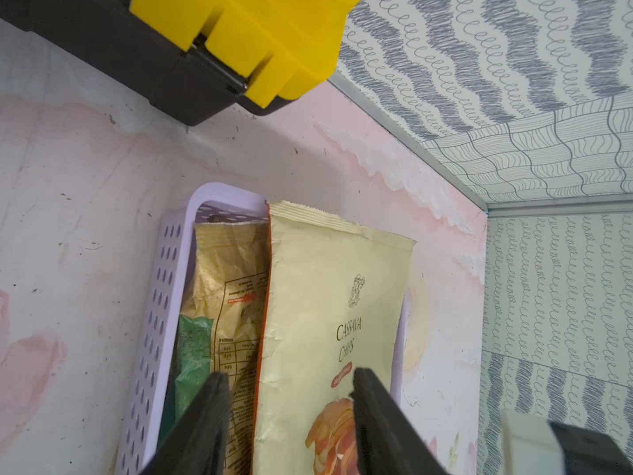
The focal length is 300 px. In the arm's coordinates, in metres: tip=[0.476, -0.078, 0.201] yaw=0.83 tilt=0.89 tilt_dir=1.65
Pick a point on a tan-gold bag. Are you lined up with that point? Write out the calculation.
Tan-gold bag: pixel (339, 265)
Spot straight below the gripper: (162, 323)
Error right in the picture ≈ 0.116 m
Error up in the picture ≈ 0.035 m
Picture right, in the arm's axes = (cos(yaw), sin(yaw)) = (cos(0.83), sin(0.83)) = (0.675, 0.738)
Picture up, in the arm's axes = (-sin(yaw), cos(yaw)) = (-0.738, 0.675)
Move = error right · picture right + error up · picture up = 0.116 · (0.675, 0.738) + 0.035 · (-0.738, 0.675) = (0.052, 0.109) m
New position = tip + move = (0.476, -0.078) + (0.052, 0.109) = (0.528, 0.031) m
Length of the move = √(0.052² + 0.109²) = 0.121 m
Lined up (within 0.02 m)? 0.121 ≥ 0.02, so no
